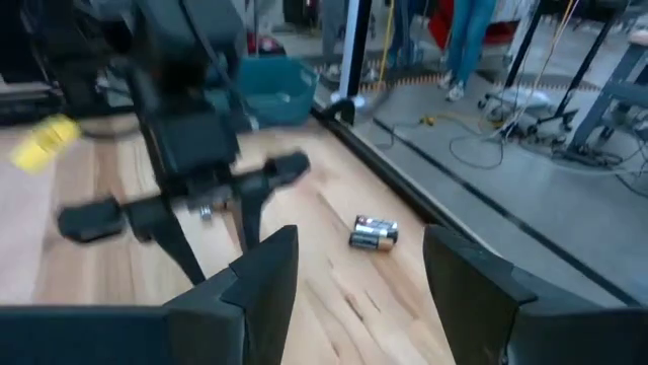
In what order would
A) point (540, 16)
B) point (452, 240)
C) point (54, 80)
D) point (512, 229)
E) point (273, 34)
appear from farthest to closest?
point (273, 34), point (540, 16), point (512, 229), point (54, 80), point (452, 240)

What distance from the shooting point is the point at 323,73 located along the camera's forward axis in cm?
331.9

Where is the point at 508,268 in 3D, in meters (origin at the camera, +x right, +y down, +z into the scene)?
(0.040, 0.019, 0.072)

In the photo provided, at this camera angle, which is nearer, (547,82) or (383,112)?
(383,112)

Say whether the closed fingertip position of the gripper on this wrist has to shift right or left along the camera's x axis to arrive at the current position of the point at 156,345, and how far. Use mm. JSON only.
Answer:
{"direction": "left", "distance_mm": 30}

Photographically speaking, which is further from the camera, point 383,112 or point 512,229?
point 383,112

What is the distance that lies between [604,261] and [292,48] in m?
3.576

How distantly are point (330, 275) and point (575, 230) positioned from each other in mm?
1923

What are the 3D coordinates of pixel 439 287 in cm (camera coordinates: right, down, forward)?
(3.1, 2.9, 9.2)

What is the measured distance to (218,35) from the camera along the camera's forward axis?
0.206 meters

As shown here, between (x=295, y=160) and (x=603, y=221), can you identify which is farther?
(x=603, y=221)

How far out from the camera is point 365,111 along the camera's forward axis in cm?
273.4

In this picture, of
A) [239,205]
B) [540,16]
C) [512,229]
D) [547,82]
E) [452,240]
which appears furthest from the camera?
[547,82]

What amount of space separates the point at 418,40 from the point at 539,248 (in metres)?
3.098

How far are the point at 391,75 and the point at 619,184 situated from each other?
220.3 cm

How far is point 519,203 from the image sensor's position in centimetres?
188.9

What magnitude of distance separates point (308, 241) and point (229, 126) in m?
0.188

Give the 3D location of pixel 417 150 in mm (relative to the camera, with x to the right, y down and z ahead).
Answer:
(618, -236, 2288)

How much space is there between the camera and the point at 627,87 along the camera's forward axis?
6.937 ft

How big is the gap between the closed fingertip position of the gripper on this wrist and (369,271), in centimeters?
24.7

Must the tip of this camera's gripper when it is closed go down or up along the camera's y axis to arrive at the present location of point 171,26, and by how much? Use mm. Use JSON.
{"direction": "up", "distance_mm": 112}

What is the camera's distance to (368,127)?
2498 millimetres

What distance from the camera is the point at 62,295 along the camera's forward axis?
0.288 metres

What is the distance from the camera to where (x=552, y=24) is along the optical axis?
2.881 m

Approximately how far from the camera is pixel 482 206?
1839 mm

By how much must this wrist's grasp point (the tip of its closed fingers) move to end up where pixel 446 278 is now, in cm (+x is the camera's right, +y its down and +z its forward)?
(2.1, 0.7, -2.1)

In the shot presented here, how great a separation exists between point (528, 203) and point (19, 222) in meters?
2.152
